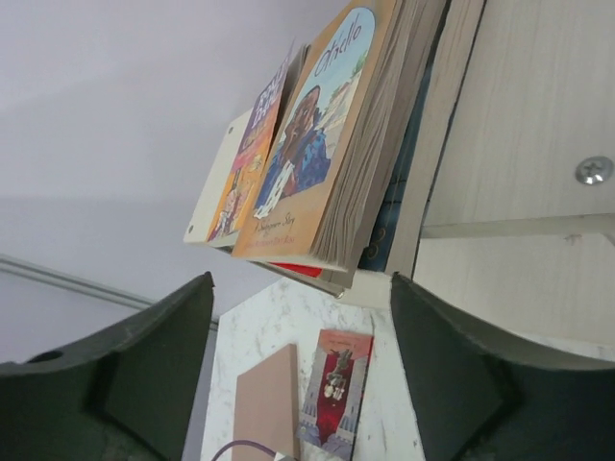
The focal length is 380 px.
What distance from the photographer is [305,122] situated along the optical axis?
0.829 ft

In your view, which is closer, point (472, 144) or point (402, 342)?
point (402, 342)

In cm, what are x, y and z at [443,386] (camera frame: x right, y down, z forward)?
(3.5, 3.9, 9.4)

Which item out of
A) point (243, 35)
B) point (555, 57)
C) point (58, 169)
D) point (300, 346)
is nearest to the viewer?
point (555, 57)

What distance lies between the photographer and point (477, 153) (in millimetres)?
184

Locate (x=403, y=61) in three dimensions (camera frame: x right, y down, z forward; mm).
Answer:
(50, -88, 193)

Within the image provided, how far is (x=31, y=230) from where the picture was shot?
31.05 inches

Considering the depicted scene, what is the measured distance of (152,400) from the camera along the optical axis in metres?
0.091

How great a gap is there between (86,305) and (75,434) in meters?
1.046

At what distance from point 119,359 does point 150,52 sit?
1.681 ft

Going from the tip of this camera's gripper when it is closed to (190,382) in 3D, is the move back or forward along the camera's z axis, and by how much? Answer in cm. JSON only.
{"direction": "back", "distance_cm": 2.8}

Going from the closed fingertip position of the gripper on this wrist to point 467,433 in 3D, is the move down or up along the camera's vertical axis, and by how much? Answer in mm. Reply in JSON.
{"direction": "down", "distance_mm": 23}

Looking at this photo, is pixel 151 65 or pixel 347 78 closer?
pixel 347 78

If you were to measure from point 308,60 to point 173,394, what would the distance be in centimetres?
27.7

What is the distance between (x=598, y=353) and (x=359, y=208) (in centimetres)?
38.4

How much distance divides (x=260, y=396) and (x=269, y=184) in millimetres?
675

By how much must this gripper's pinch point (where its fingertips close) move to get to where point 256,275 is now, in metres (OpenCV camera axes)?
(-0.123, 0.090, 0.801)

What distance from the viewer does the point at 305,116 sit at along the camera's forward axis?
0.258 meters

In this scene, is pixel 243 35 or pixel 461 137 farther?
pixel 243 35

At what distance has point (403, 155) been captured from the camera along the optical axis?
19.1cm

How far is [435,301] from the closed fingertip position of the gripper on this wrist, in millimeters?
55

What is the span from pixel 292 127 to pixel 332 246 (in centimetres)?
12.8

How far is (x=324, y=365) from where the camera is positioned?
2.291ft

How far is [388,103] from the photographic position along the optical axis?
189mm

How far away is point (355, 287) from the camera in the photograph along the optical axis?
635 millimetres

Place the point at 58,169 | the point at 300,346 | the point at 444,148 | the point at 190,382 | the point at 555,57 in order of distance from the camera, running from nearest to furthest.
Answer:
the point at 190,382
the point at 555,57
the point at 444,148
the point at 58,169
the point at 300,346

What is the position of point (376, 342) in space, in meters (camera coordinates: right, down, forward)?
(0.120, 0.189, 0.637)
